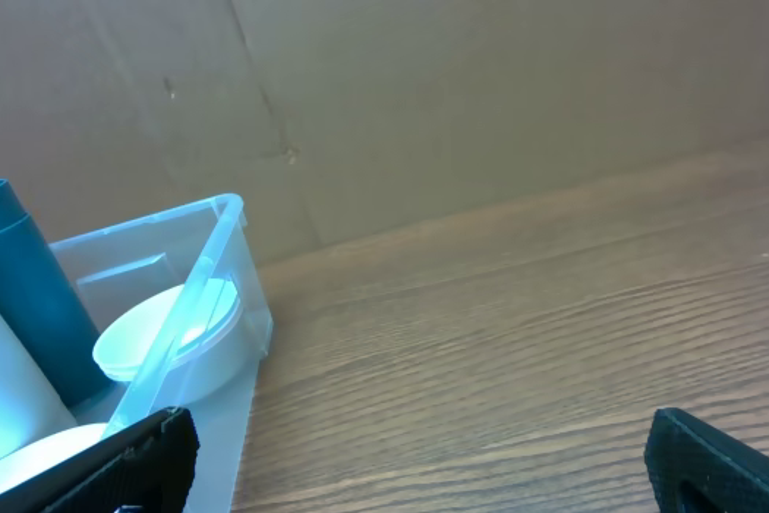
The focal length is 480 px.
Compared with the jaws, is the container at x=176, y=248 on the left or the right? left
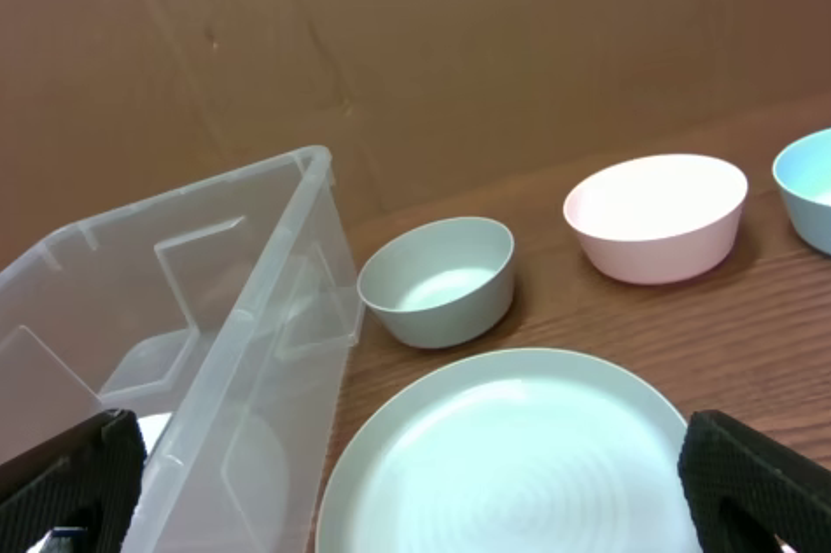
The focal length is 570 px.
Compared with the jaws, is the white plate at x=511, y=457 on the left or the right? right
